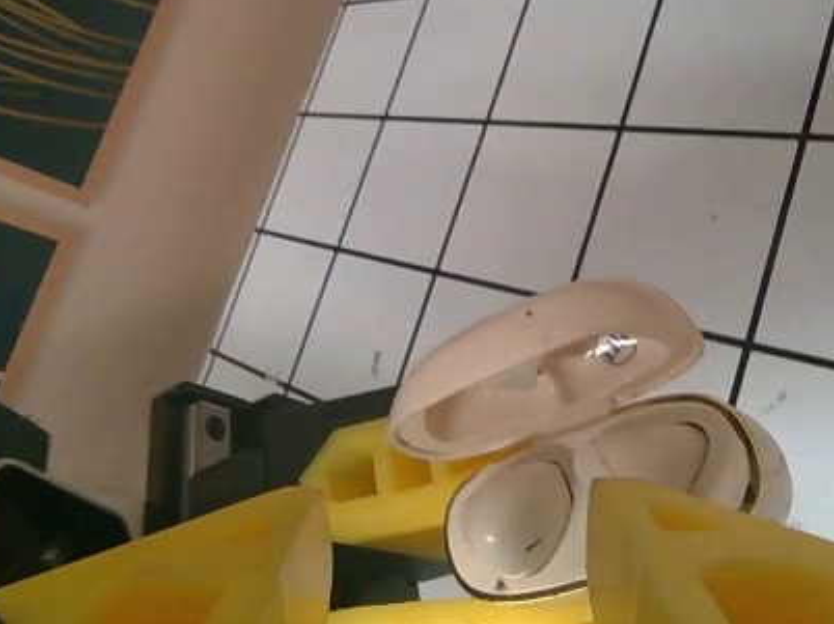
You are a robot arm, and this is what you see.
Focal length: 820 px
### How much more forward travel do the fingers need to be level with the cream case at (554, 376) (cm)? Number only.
3.6

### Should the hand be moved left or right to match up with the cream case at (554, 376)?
right

